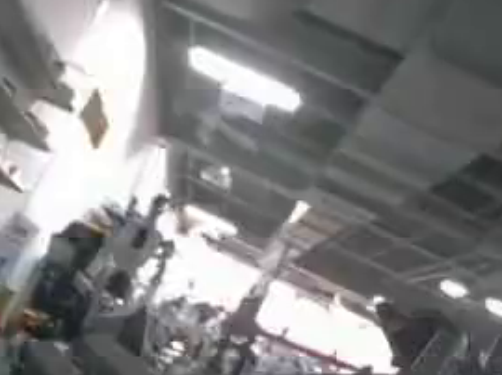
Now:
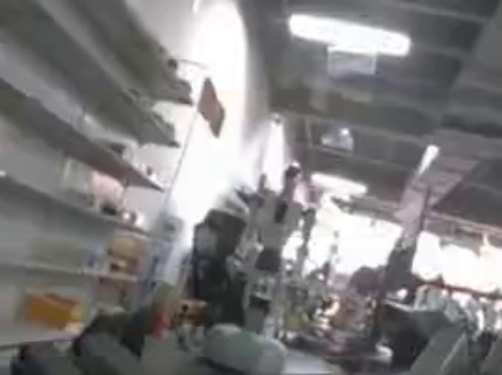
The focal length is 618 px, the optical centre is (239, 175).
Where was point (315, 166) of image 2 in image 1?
[190, 198]
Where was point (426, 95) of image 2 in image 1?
[306, 153]
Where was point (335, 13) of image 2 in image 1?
[236, 56]
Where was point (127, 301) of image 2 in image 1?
out of view
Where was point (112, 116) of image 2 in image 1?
out of view
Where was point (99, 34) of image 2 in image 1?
out of view
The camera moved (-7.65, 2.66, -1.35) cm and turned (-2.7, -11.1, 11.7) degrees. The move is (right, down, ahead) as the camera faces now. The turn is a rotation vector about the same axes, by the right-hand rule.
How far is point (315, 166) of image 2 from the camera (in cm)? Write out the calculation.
Match in image 1: (190, 198)
Lens distortion: small
Without the rotation = (190, 198) rotated by (2.7, 11.1, -11.7) degrees = (312, 166)
Disparity in x = 312 - 315 = -3 px, too small to triangulate
Depth ≈ 897.6 cm
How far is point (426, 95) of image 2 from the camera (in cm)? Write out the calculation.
Match in image 1: (306, 153)
Lens distortion: small
Without the rotation = (306, 153) rotated by (2.7, 11.1, -11.7) degrees = (422, 96)
Disparity in x = 422 - 426 = -4 px, too small to triangulate
Depth ≈ 732.2 cm
